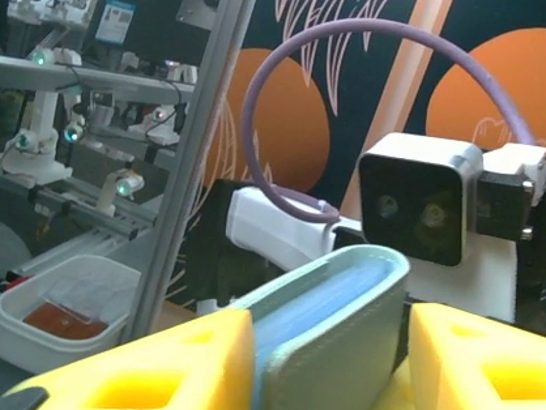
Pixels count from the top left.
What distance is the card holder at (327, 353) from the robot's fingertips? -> Around 0.019 metres to the card holder at (327, 353).
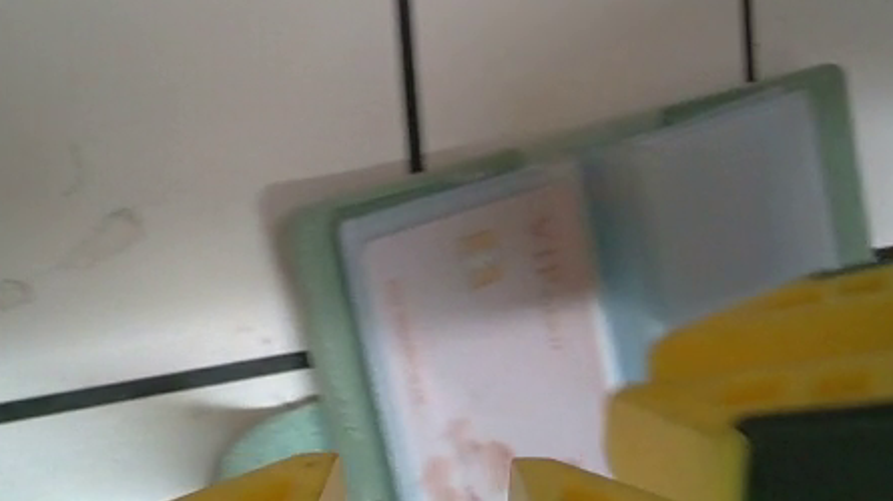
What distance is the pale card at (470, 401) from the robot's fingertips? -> Around 0.090 metres to the pale card at (470, 401).
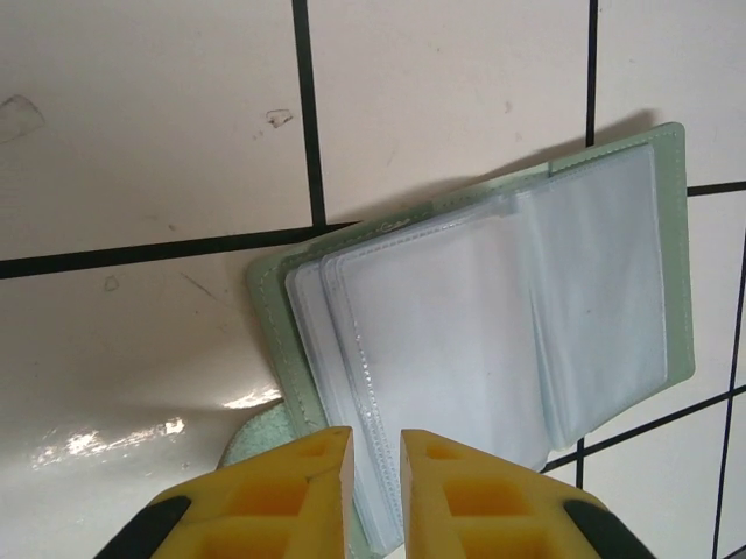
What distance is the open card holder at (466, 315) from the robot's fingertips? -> Around 0.058 metres to the open card holder at (466, 315).
